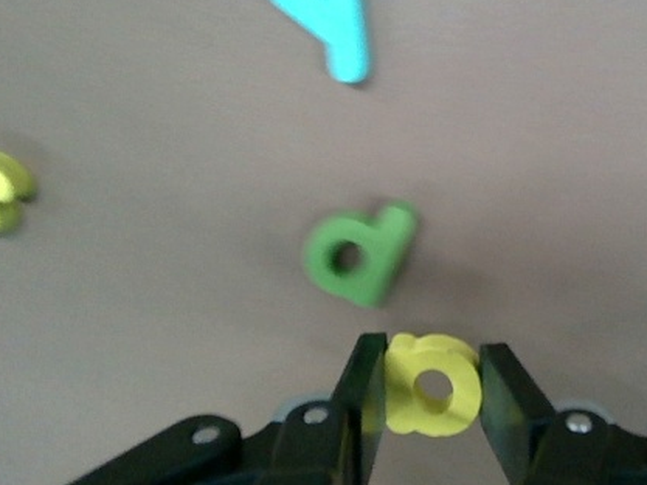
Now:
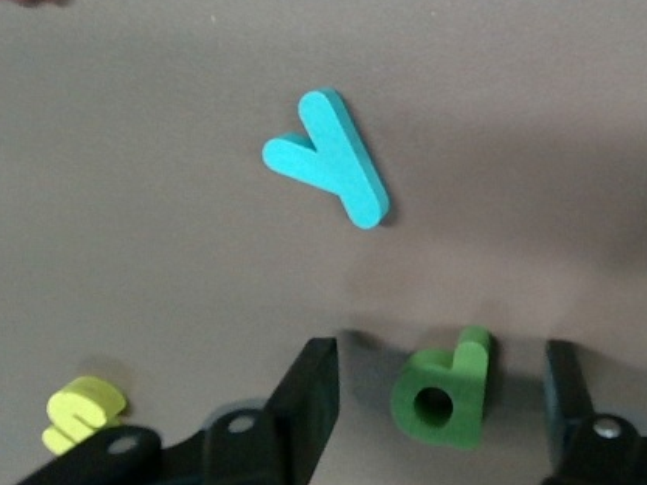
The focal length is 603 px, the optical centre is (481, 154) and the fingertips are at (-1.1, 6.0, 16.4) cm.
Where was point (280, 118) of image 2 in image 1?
out of view
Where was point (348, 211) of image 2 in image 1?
[329, 62]
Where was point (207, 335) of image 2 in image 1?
[146, 142]
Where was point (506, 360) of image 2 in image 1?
[425, 237]
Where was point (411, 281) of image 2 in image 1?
[362, 142]
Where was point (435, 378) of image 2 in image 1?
[357, 235]
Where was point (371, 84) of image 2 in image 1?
out of view
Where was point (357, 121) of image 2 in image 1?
out of view
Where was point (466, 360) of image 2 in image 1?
[390, 228]
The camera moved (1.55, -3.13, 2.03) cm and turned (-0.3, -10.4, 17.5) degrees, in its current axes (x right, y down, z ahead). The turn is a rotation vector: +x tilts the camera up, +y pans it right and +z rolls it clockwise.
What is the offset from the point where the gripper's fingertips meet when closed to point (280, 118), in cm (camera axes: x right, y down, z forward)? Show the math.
Same point in image 1: out of view, so can't triangulate
Depth by eye ≈ 15.1 cm
Right of the camera = (x − centre x) × depth ÷ focal length = (280 − 481) × 15.1 ÷ 603 = -5.0 cm
Down from the camera = (y − centre y) × depth ÷ focal length = (118 − 154) × 15.1 ÷ 603 = -0.9 cm
Offset = (right, down, depth) − fingertips = (-5.0, -0.9, 15.1) − (-1.1, 6.0, 16.4) = (-3.9, -6.9, -1.3) cm
If I closed now, would that point be between the fingertips? no
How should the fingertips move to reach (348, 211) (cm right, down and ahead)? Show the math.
Same point in image 1: (329, 62)
Lens distortion: small
Corrected for the turn = (329, 62) rotated by (0.3, 10.4, -17.5) degrees = (420, 94)
Shift in y = 94 − 211 = -117 px
Pixels from centre = 94 − 154 = -60 px
Depth = (focal length × move down − pixels from centre × move ahead) ÷ shift = (603 × (-3.13) − (-60) × 2.03) ÷ (-117) = (-1887.39 − (-121.8)) ÷ (-117) = -1765.59 ÷ (-117) = 15.1 cm
Right of the camera = (x − centre x) × depth ÷ focal length = (348 − 481) × 15.1 ÷ 603 = -3.3 cm
Down from the camera = (y − centre y) × depth ÷ focal length = (211 − 154) × 15.1 ÷ 603 = 1.4 cm
Offset = (right, down, depth) − fingertips = (-3.3, 1.4, 15.1) − (-1.1, 6.0, 16.4) = (-2.2, -4.6, -1.3) cm
If I closed now, would that point be between the fingertips? no
